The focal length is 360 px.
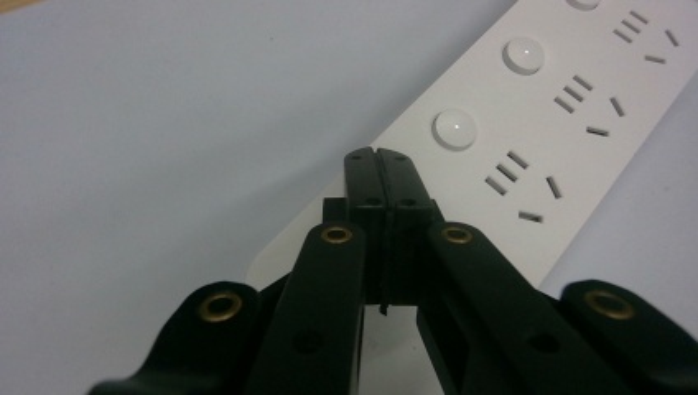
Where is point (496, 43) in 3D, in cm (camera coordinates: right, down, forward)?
(5.5, -5.7, 13.2)

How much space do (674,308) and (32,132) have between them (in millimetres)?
264

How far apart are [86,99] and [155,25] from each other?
0.150ft

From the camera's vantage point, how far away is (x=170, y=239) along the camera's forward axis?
0.442 ft

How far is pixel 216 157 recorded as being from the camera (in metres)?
0.146

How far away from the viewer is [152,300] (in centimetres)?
12.8

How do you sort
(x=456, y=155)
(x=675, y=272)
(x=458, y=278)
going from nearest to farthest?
(x=458, y=278) < (x=456, y=155) < (x=675, y=272)

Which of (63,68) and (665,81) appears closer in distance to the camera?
(665,81)

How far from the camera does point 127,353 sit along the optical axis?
12.2cm

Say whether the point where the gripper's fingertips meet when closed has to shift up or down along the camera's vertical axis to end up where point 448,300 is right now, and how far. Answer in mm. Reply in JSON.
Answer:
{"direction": "down", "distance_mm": 24}

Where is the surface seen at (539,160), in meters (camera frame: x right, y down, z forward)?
(0.063, -0.012, 0.119)

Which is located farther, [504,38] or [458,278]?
[504,38]

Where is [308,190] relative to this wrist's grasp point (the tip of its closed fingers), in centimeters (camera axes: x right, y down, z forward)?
(-2.1, 0.2, 3.6)

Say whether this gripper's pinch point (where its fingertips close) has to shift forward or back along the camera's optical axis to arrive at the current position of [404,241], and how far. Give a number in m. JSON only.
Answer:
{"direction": "back", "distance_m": 0.026}

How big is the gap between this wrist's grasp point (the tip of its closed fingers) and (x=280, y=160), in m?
0.052

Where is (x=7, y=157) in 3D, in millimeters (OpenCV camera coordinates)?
(-136, -16, 142)

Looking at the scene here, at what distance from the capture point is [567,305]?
62 mm

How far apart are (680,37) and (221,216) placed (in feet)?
0.625

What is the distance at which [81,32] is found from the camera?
16.1 centimetres

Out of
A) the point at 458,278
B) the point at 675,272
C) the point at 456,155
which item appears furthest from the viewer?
the point at 675,272

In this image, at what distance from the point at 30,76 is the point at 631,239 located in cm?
26.1

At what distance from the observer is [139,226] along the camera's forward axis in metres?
0.136

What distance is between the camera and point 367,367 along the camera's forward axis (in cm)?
8.7

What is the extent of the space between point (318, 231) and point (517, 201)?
0.071 meters

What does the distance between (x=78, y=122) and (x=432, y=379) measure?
6.48 inches

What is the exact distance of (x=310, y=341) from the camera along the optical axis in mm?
53
